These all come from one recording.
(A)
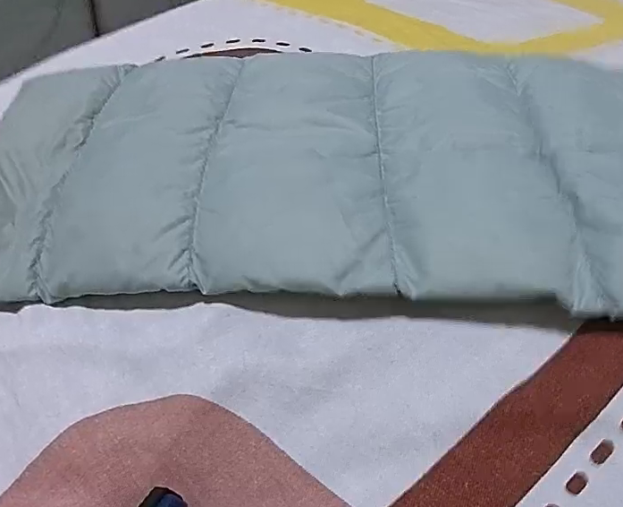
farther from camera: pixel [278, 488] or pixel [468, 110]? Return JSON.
{"result": "pixel [468, 110]"}
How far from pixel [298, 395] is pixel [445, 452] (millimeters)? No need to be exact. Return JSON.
{"result_mm": 35}
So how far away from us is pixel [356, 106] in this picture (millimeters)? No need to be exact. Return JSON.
{"result_mm": 191}
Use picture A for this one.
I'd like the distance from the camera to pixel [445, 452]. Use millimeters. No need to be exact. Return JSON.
{"result_mm": 107}
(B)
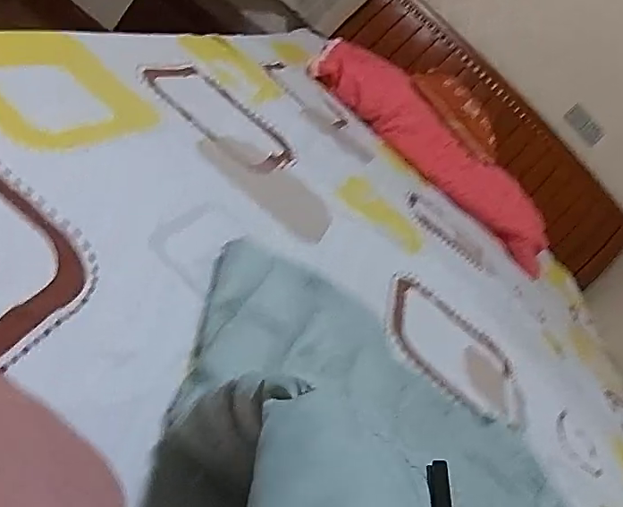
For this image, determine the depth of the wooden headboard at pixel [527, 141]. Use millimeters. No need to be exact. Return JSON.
{"result_mm": 1934}
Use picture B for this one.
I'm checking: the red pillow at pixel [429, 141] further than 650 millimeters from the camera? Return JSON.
{"result": true}
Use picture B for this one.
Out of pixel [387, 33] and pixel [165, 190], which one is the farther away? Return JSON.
{"result": "pixel [387, 33]"}
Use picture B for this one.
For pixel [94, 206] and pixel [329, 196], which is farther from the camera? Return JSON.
{"result": "pixel [329, 196]"}
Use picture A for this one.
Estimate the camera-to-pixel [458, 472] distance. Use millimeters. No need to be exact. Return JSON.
{"result_mm": 104}
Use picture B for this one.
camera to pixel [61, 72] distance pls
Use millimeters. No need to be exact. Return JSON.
{"result_mm": 548}
